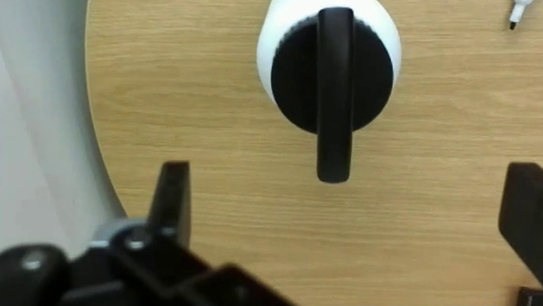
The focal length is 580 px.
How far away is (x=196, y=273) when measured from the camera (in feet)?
0.326

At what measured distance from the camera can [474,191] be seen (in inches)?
24.36

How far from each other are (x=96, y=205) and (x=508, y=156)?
0.436 meters

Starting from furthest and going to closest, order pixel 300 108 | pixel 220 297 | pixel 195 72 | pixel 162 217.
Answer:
pixel 195 72 → pixel 300 108 → pixel 162 217 → pixel 220 297

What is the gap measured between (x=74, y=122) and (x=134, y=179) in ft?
0.289

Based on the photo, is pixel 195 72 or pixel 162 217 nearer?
pixel 162 217

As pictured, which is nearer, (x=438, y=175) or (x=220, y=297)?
(x=220, y=297)

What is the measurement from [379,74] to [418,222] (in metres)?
0.347

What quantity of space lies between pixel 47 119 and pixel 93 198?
0.375ft

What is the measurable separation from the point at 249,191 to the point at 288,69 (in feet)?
1.046

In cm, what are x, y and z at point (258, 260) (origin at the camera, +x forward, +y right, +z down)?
(66.4, -1.6, 12.1)

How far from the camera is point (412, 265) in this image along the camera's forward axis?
0.658 metres

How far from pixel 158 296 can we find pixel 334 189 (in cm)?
53.0

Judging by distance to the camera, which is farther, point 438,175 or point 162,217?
point 438,175

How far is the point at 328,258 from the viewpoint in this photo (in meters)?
0.659

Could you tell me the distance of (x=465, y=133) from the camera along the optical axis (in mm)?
593

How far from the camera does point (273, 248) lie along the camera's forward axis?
0.657 metres

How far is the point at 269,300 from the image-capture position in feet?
0.300

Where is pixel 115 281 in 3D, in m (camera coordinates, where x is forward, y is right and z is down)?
(0.111, -0.030, 0.025)

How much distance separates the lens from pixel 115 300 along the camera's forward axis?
0.367ft

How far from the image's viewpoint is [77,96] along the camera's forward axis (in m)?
0.619

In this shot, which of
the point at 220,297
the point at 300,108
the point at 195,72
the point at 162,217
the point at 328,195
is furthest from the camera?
the point at 328,195

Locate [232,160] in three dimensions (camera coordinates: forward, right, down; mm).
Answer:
(614, -42, 7)
